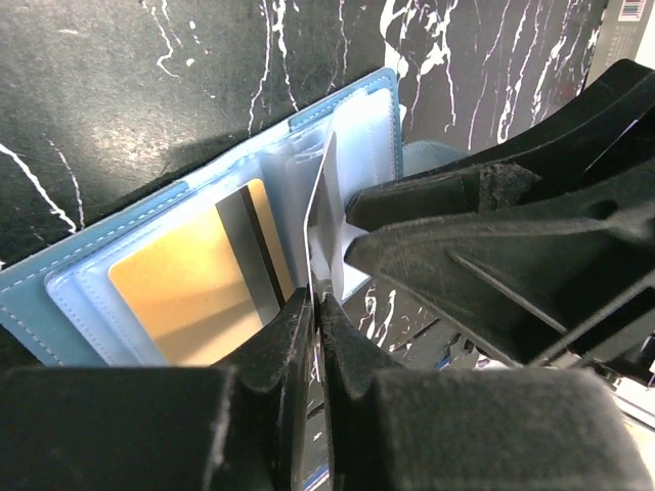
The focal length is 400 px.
- 3D dist the spot at pixel (223, 80) to the silver-grey card at (325, 204) (millimeters): 51
- the silver-grey card at (325, 204) z distance from camera (millimeters): 141
- measured depth of the spot at pixel (145, 320) (millimeters): 120
- farther of the card holder at (61, 297) and the spot at pixel (250, 107): spot at pixel (250, 107)
- the spot at pixel (619, 151) camera distance (millimeters): 148
- closer one (the spot at pixel (335, 225), the spot at pixel (223, 80)): spot at pixel (223, 80)
